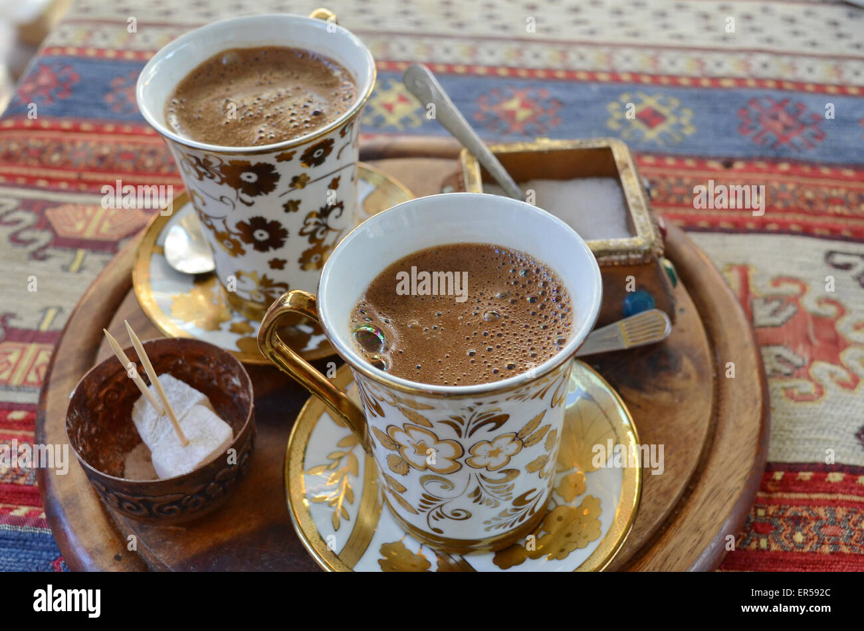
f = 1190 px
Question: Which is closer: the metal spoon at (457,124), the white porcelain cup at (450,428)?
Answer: The white porcelain cup

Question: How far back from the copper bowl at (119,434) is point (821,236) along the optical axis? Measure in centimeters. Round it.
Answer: ~13 centimetres

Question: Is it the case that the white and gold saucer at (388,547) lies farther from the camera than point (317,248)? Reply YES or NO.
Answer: NO

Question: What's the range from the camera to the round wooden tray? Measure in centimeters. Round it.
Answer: ~40 centimetres

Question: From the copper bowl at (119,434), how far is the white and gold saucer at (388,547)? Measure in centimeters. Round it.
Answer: ~10 centimetres

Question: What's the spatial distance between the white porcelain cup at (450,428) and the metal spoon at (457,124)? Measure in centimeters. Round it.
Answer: ~16 centimetres

